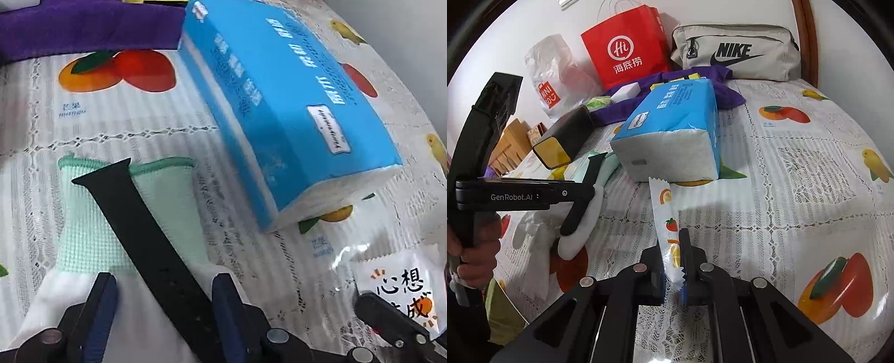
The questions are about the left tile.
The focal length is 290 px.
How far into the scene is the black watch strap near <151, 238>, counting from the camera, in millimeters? 124 mm.
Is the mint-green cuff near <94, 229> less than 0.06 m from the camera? No.
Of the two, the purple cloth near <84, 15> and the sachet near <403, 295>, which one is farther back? The purple cloth.
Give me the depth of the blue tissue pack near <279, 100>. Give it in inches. 5.2 in.
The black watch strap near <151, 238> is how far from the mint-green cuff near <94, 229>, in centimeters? 2.7 cm.
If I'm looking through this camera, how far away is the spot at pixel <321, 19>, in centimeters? 39.1 cm.
